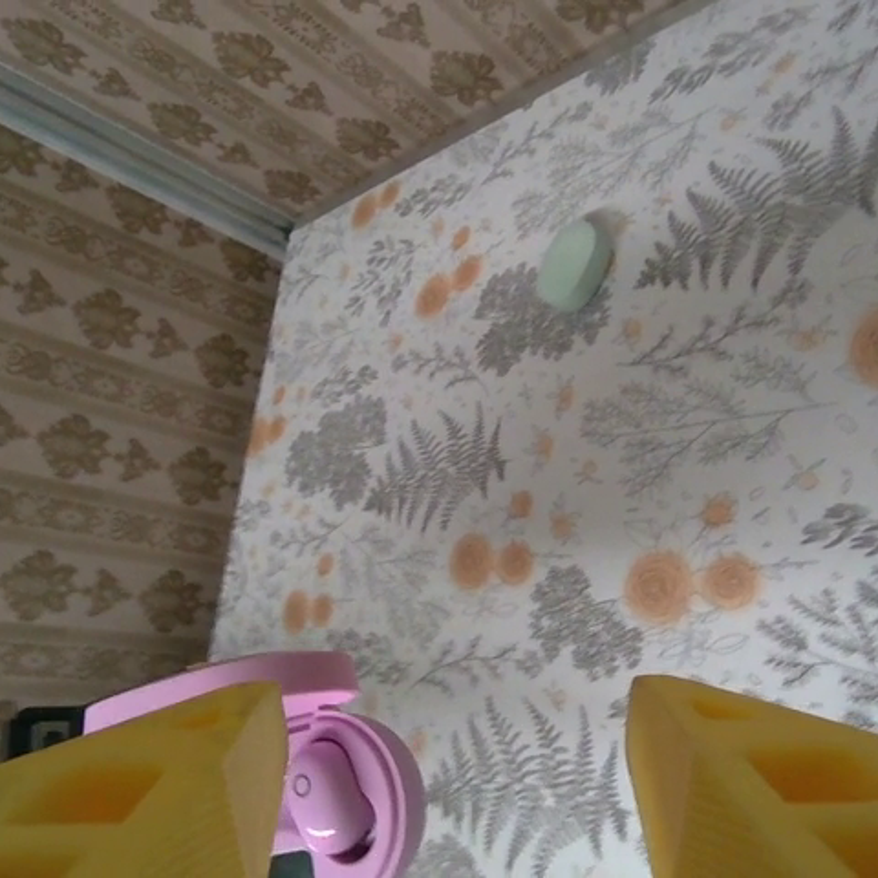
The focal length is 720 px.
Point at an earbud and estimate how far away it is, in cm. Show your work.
Location: (330, 809)
Opposite edges: (291, 816), (357, 784)
Size in the image = sqrt((357 - 291)^2 + (816 - 784)^2) = 73 px
True size ≈ 1.6 cm
Distance from the camera = focal length * true size / size in the image = 720 * 1.6 / 73 = 15.8 cm
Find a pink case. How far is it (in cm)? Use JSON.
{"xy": [319, 681], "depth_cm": 13.4}
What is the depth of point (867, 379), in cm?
34.9
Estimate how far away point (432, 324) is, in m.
0.610
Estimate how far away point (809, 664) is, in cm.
33.5
